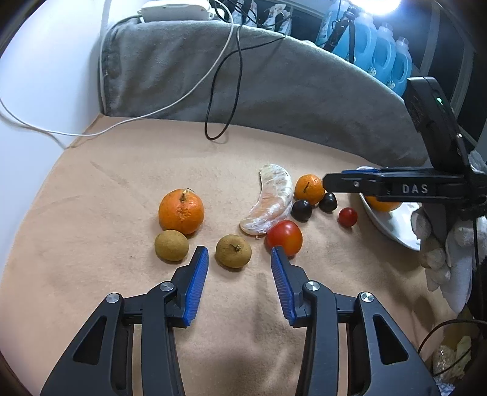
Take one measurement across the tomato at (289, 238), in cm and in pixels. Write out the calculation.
Physical size ≈ 3.3 cm
Edges: (268, 230), (302, 244)
Size in pixels = √((302 - 268)² + (244 - 230)²) = 37 px
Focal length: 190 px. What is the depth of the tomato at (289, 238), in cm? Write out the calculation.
Depth = focal length × physical size / size in pixels = 190 × 3.3 / 37 = 16.9 cm
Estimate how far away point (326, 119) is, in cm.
31.3
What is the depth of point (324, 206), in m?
0.216
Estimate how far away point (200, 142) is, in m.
0.265
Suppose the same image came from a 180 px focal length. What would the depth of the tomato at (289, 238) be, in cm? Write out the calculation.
Depth = focal length × physical size / size in pixels = 180 × 3.3 / 37 = 16.1 cm
